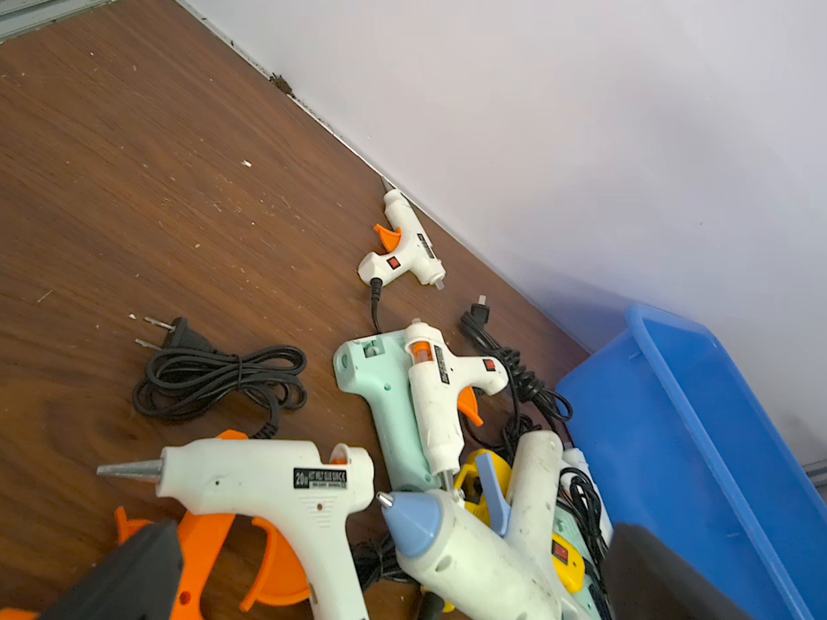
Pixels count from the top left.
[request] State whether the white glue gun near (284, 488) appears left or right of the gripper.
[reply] left
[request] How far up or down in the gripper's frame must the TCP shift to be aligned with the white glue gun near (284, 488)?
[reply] down 0.086m
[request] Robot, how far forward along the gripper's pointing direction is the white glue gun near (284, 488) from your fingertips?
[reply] 0.081m
